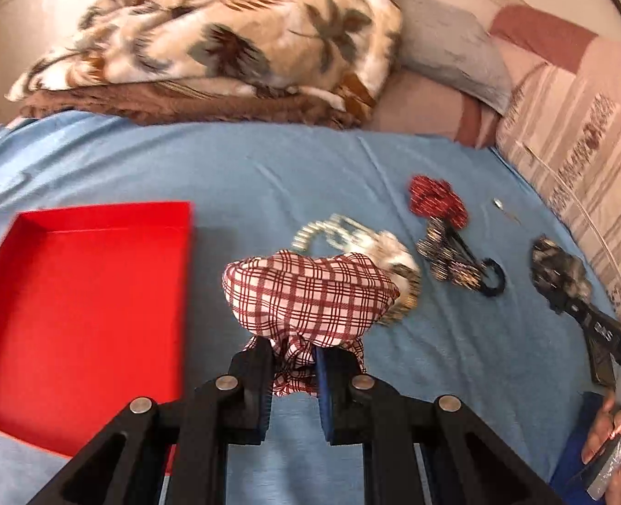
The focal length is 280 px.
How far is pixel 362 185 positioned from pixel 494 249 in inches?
8.47

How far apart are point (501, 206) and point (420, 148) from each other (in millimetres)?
202

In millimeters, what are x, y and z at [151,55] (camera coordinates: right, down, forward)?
(-267, -339, 339)

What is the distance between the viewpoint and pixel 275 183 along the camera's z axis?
1.150 ft

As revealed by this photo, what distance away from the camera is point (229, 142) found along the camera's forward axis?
0.411 metres

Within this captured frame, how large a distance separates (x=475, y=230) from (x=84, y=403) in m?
0.491

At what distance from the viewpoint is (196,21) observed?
34.5 centimetres

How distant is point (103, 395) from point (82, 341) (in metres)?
0.050

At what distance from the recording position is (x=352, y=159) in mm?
429

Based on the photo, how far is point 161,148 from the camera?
372 mm

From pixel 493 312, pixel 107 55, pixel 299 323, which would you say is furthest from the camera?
pixel 107 55

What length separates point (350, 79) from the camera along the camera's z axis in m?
0.474

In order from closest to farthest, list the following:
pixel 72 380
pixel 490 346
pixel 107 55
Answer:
1. pixel 72 380
2. pixel 490 346
3. pixel 107 55

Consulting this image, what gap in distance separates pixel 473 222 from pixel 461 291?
0.499 ft

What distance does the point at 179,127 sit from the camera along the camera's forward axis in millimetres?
423

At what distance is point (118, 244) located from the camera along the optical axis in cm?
23.6

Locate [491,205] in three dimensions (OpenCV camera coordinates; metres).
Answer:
(0.325, -0.084, 0.428)

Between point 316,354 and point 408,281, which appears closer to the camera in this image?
point 316,354

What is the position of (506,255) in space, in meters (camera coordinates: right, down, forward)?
(0.290, 0.004, 0.343)

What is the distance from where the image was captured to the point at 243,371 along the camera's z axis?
0.079 m

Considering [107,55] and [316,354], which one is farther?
[107,55]

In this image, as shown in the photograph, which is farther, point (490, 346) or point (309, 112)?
point (309, 112)

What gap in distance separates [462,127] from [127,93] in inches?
30.22
